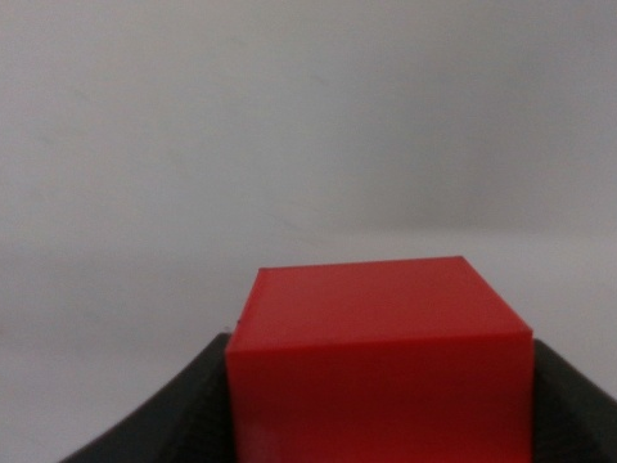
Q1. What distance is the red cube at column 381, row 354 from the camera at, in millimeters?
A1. It's roughly 100 mm from the lens.

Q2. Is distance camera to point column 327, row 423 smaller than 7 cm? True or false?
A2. false

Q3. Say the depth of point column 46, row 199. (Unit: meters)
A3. That's 0.202 m.

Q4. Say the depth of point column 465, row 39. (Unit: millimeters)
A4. Roughly 198 mm from the viewpoint.

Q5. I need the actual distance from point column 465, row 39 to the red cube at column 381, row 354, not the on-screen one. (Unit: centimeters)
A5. They're about 13.7 cm apart.

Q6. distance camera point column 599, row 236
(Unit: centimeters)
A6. About 20.0 cm from the camera.

